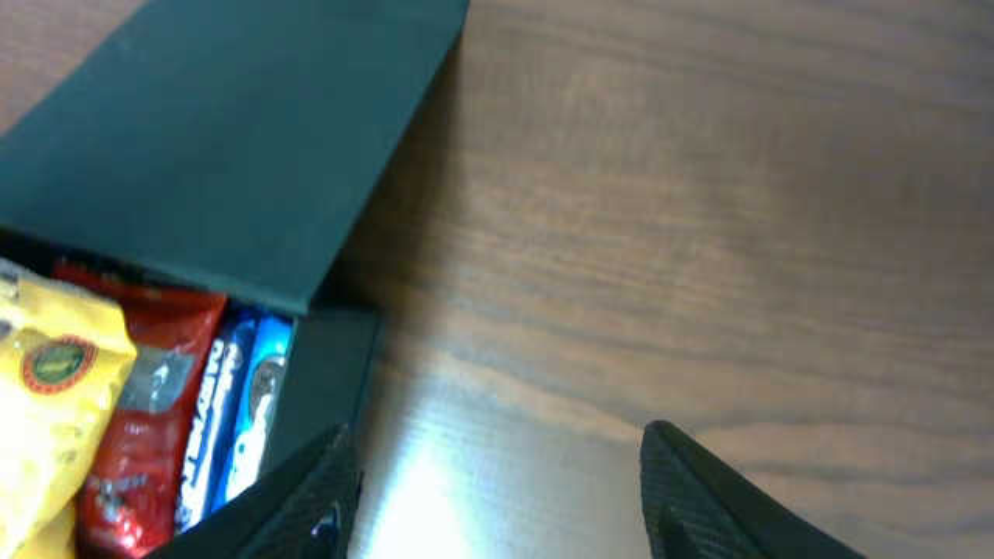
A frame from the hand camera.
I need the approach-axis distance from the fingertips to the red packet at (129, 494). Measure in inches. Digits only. 3.7
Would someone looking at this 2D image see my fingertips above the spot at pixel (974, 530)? yes
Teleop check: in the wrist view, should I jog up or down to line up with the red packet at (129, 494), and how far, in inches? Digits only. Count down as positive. 4.5
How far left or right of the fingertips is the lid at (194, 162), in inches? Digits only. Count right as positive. -5.7
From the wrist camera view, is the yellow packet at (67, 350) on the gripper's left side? yes
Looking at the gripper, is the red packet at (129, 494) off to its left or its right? left
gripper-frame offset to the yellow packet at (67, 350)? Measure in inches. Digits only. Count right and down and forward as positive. -7.3, 1.9, 4.4
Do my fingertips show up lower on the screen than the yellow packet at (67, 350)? yes
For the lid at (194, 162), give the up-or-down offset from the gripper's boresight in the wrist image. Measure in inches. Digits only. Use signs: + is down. -0.8
